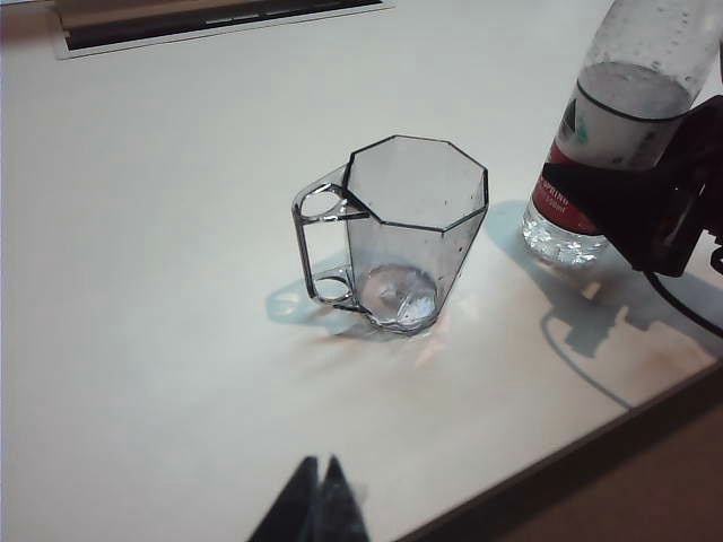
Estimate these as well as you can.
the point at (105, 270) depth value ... 35.5 centimeters
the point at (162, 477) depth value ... 26.8 centimeters
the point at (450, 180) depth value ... 30.2 centimeters
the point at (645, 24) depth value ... 26.8 centimeters
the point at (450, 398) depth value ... 30.7 centimeters
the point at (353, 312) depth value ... 34.3 centimeters
